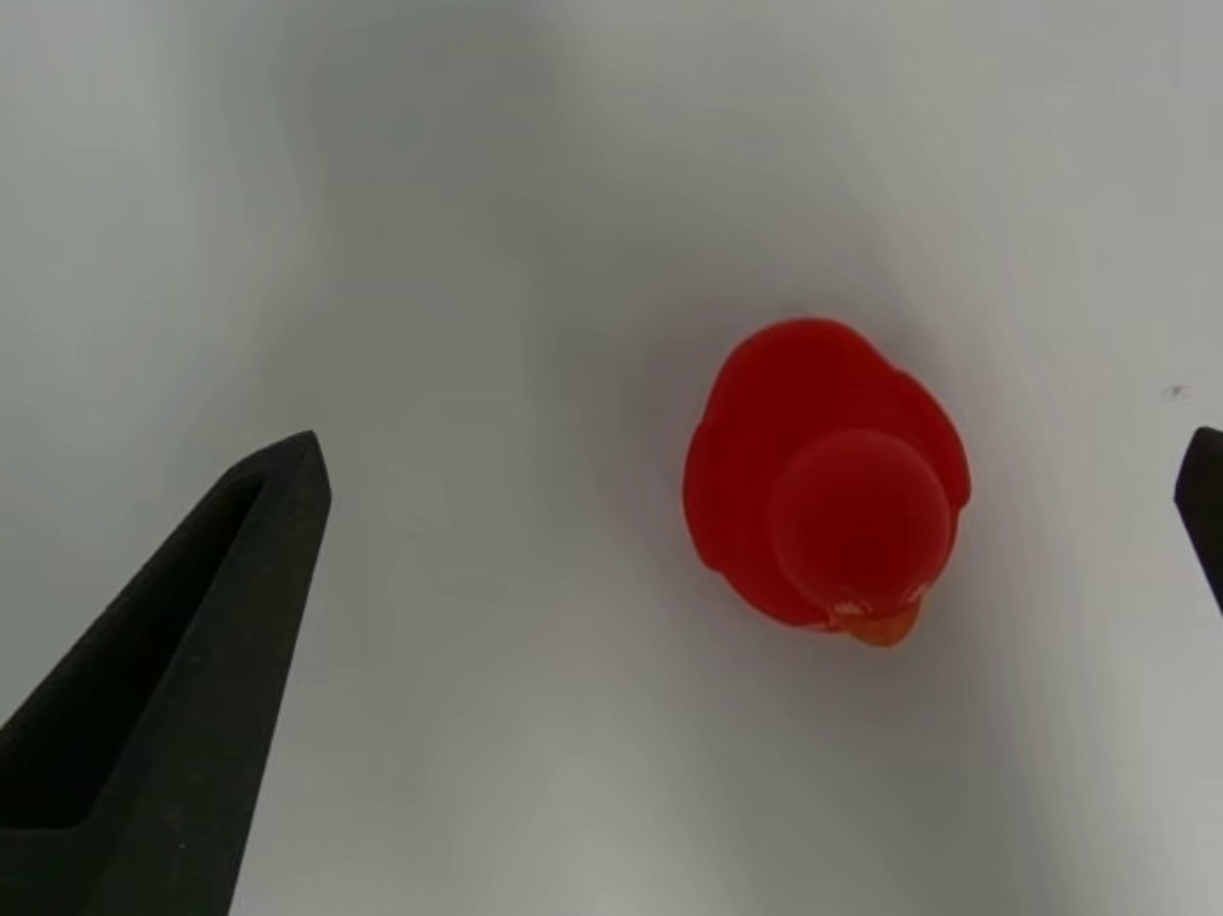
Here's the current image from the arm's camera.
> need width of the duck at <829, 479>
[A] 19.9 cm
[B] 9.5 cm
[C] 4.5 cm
C
